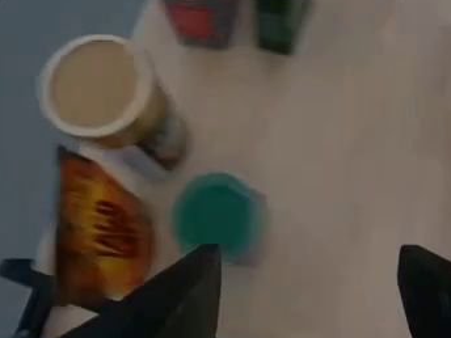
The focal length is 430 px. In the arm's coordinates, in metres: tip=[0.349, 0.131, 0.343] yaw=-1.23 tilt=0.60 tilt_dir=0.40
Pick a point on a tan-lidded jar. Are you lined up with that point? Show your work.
Tan-lidded jar: pixel (100, 88)
Where the gripper would land if lowered vertically: (299, 290)
Gap right in the image ≈ -0.100 m
Gap up in the image ≈ 0.095 m
Image right, in the arm's axes = (cos(yaw), sin(yaw)) = (cos(-1.23), sin(-1.23)) = (0.334, -0.942)
Image up, in the arm's axes = (-sin(yaw), cos(yaw)) = (0.942, 0.334)
Move = gap right × image right + gap up × image up = -0.100 × (0.334, -0.942) + 0.095 × (0.942, 0.334) = (0.056, 0.126) m
Goal = tip + move = (0.349, 0.131) + (0.056, 0.126) = (0.405, 0.257) m
Length of the move = √(0.056² + 0.126²) = 0.138 m
Lined up (within 0.02 m)? 0.138 ≥ 0.02, so no
